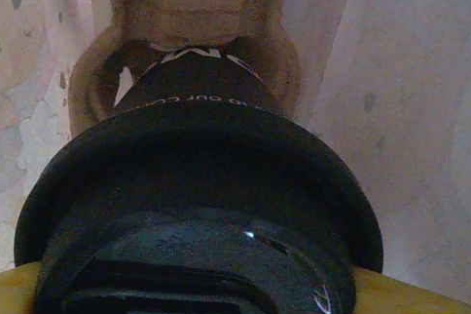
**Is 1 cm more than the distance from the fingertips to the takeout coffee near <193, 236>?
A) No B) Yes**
A) No

